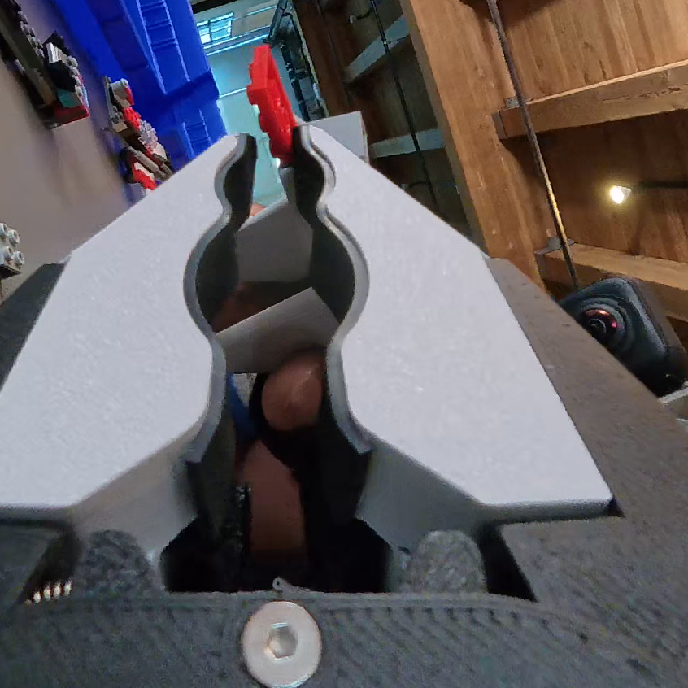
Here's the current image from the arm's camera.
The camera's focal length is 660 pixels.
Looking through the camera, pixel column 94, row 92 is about 50.4 centimetres away.
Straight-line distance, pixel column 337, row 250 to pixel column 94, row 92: 49.6 centimetres.
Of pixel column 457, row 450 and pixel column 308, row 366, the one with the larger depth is pixel column 308, row 366.
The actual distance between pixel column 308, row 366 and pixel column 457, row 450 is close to 12.2 centimetres.
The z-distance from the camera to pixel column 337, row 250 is 10.1 centimetres.
